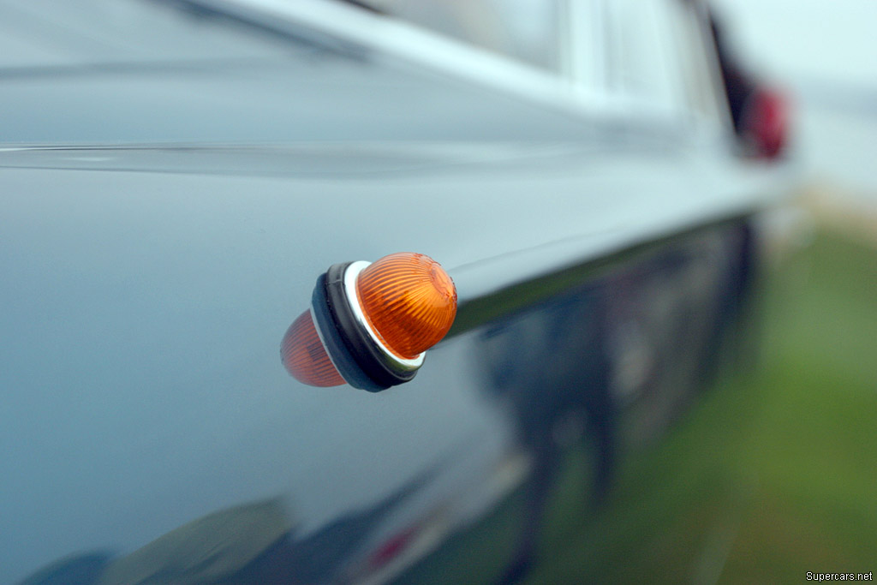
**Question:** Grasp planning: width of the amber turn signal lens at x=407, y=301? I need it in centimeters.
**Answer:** 4.2 cm.

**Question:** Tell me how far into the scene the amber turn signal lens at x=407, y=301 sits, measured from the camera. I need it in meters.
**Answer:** 0.449 m.

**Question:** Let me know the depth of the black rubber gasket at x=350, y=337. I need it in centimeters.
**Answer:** 45.3 cm.

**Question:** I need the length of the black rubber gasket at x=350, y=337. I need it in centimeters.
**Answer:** 5.4 cm.

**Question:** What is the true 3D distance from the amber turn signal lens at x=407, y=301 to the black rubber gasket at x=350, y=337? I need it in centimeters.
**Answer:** 2.8 cm.

